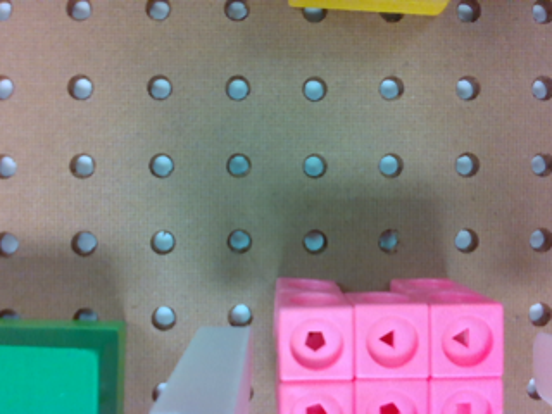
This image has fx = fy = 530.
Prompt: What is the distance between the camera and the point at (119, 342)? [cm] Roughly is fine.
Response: 17

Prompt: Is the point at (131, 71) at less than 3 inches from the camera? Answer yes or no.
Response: No.

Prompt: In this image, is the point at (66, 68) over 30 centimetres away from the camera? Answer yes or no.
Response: No.

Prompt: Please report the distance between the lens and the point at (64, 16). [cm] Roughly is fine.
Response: 17

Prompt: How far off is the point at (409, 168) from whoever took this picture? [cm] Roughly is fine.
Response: 18

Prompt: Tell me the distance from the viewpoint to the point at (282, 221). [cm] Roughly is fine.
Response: 18

